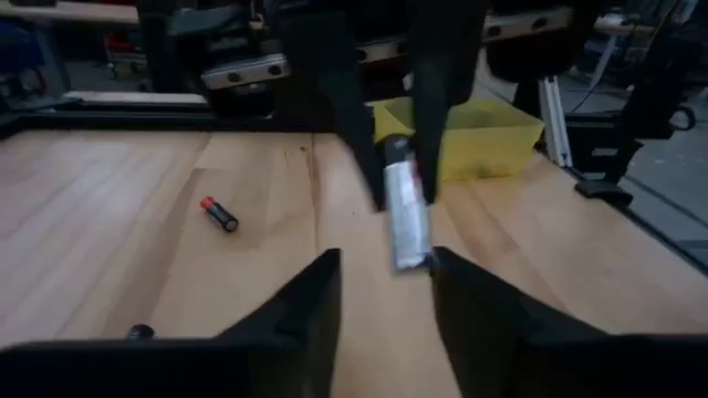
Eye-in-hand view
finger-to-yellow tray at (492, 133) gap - 0.348 m.
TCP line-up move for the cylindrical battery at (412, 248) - Right by 0.007 m, then up by 0.006 m.
